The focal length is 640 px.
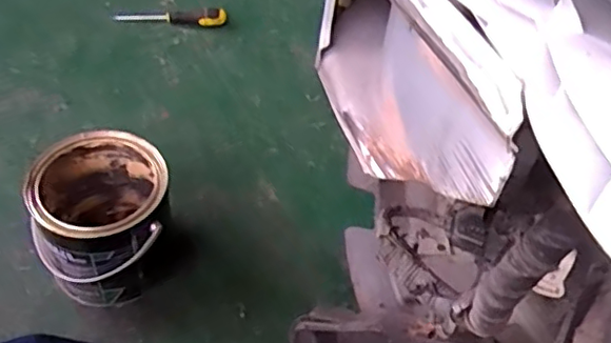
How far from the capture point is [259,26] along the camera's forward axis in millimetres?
1202

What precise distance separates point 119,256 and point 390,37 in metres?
0.445

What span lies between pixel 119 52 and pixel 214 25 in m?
0.190

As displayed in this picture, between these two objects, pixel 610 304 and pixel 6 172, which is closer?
pixel 610 304

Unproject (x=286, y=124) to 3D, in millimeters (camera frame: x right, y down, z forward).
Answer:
(-33, -79, 1079)

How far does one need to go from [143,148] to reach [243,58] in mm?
437

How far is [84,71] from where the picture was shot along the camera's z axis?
3.514 feet

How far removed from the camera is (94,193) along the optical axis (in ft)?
2.809

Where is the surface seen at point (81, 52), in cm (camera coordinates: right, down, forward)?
(-37.3, -19.9, 107.2)

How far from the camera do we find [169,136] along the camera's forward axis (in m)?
1.001

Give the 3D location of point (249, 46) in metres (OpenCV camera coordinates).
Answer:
(-0.104, -0.230, 1.187)

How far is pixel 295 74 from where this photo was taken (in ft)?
3.763

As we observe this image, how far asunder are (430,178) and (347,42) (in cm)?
15.0

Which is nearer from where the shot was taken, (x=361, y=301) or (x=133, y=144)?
(x=361, y=301)

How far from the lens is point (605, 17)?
0.908 ft

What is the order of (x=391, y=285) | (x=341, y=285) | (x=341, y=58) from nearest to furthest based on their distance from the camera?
1. (x=341, y=58)
2. (x=391, y=285)
3. (x=341, y=285)

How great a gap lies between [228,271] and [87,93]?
1.268ft

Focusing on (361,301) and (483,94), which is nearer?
(483,94)

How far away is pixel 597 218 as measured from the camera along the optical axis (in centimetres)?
23.9

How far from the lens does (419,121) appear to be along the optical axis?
0.397 metres

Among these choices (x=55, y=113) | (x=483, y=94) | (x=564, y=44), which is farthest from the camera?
(x=55, y=113)

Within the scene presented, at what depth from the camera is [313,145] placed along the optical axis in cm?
103.1

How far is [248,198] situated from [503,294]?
61.4cm
